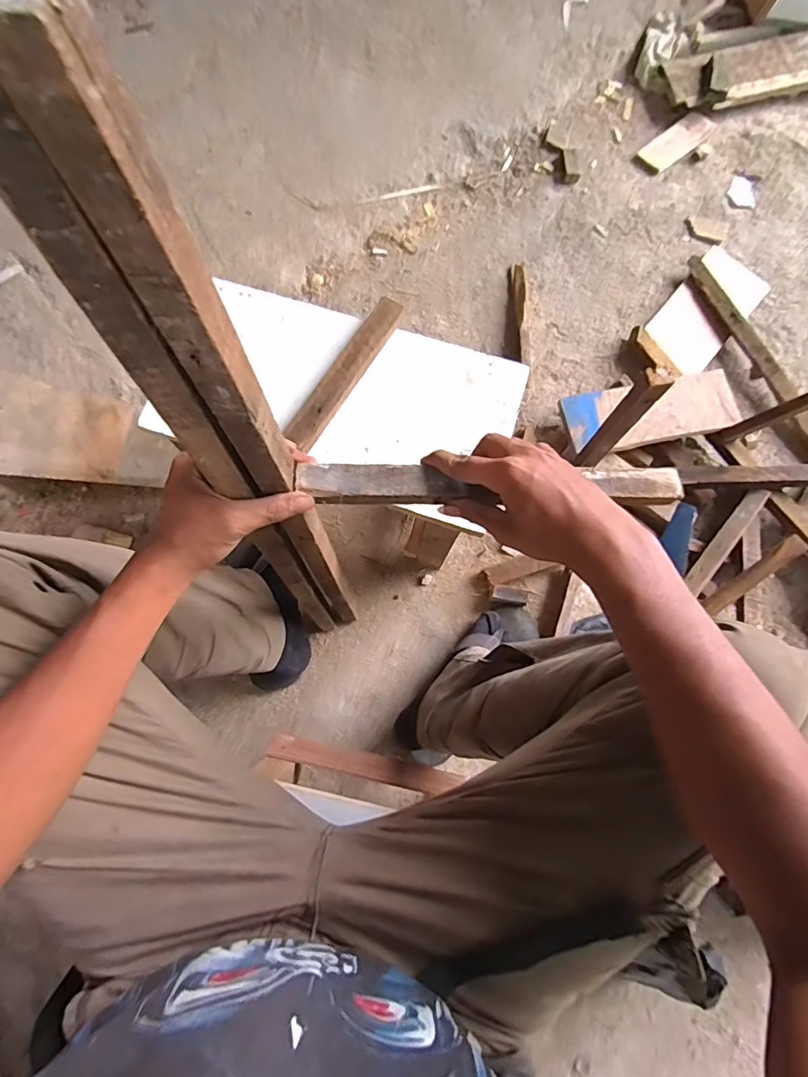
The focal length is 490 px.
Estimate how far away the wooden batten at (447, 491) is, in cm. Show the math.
Edge pixels: (295, 483), (681, 483)
Real size ≈ 32.0 cm
Size in the image = 681 - 295 = 386 px
Distance from the camera = focal length * real size / size in the image = 490 * 32.0 / 386 = 40.6 cm
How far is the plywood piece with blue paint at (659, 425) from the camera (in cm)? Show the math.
Edge pixels: (565, 428), (734, 397)
Real size ≈ 28.9 cm
Size in the image = sqrt((734 - 565)^2 + (428 - 397)^2) = 172 px
Distance from the camera = focal length * real size / size in the image = 490 * 28.9 / 172 = 82.3 cm
